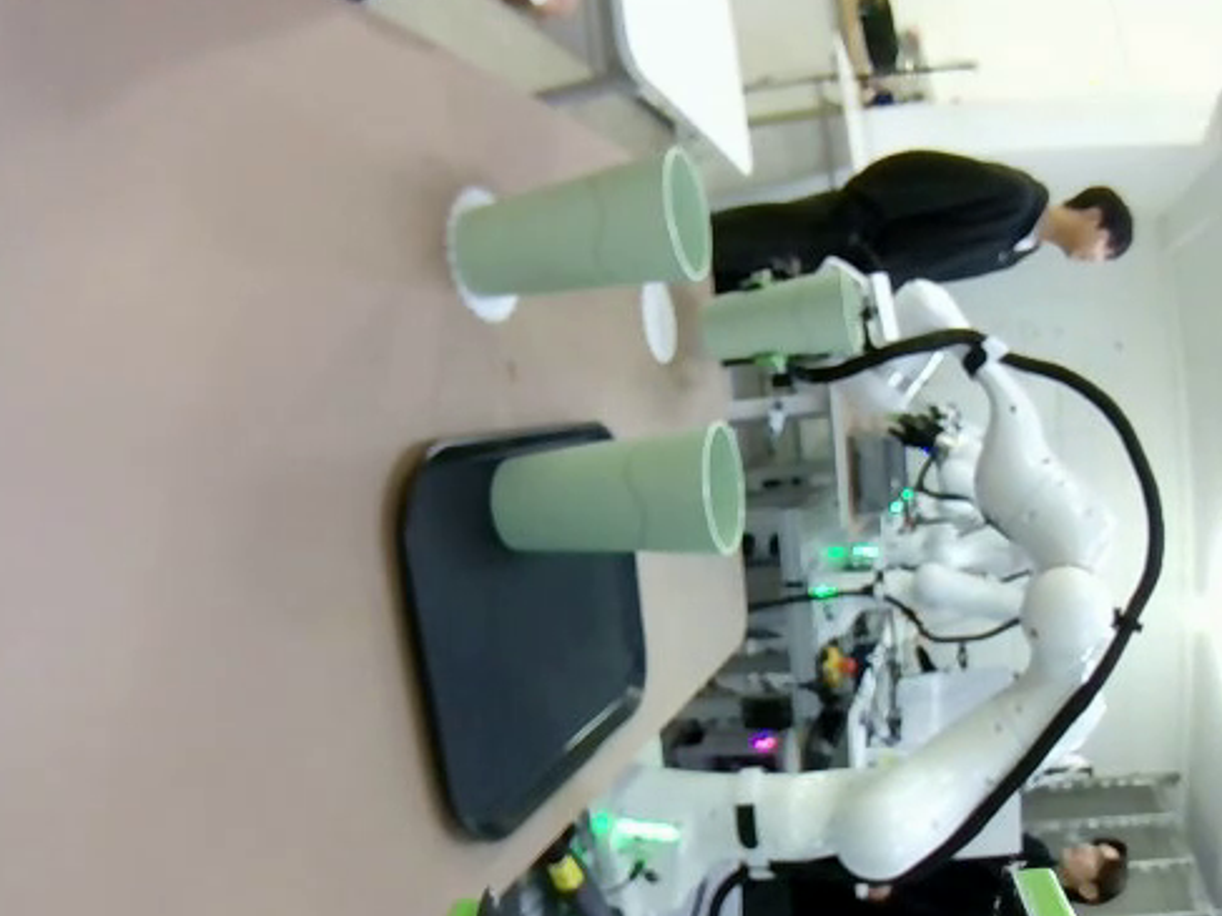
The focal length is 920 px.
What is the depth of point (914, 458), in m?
2.598
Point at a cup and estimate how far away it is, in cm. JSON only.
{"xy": [646, 493], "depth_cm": 57.4}
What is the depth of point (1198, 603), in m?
4.947
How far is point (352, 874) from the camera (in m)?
0.461
